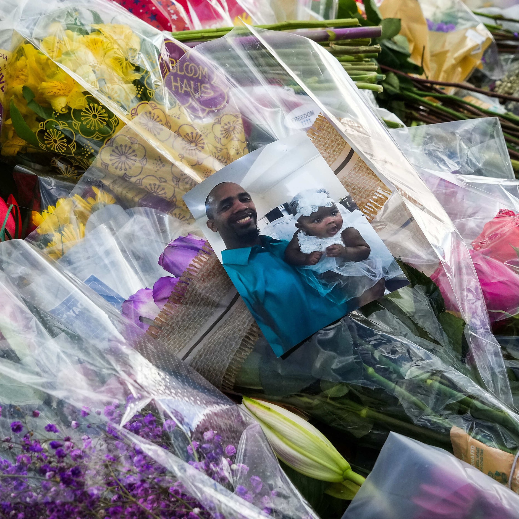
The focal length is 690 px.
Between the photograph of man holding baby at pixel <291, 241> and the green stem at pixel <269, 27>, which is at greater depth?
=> The green stem
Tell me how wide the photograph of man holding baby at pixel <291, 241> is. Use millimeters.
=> 102 mm
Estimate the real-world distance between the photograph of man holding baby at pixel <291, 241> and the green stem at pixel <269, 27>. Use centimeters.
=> 37.2 cm
